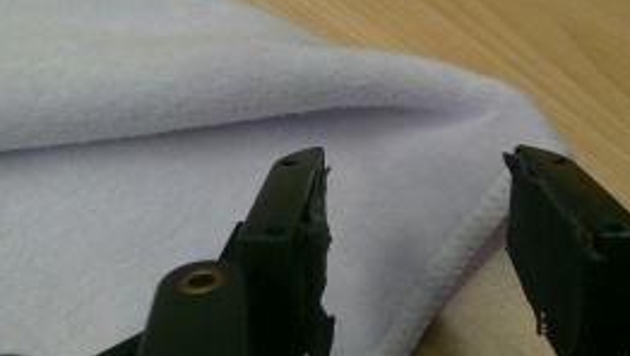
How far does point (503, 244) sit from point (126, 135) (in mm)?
108

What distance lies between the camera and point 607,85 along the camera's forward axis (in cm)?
16.4

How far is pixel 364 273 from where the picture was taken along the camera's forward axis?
0.125 m

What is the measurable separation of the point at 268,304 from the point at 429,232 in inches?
2.42

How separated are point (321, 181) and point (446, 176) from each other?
0.051 meters

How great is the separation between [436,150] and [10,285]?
0.115 meters

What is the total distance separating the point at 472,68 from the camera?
16.8 centimetres

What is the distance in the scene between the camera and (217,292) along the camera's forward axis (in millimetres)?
67

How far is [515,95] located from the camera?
140mm

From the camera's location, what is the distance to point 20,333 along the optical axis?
0.407 feet

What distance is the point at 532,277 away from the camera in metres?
0.085

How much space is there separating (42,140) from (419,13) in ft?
0.406

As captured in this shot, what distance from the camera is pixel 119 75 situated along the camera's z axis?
0.483ft

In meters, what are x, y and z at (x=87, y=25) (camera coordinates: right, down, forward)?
(-0.071, -0.049, 0.172)

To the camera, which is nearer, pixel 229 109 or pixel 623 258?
pixel 623 258

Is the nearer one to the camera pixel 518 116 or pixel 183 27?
pixel 518 116

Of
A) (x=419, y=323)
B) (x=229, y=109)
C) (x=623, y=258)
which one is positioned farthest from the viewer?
(x=229, y=109)

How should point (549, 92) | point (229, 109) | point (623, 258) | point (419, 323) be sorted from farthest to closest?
point (549, 92), point (229, 109), point (419, 323), point (623, 258)

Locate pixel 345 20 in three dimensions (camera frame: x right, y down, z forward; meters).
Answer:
(0.011, -0.054, 0.177)

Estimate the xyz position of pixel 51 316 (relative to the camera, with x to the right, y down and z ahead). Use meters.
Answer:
(-0.061, 0.032, 0.133)

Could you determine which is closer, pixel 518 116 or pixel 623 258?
pixel 623 258

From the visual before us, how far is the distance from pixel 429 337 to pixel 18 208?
0.379 feet

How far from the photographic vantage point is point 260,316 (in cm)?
7.3
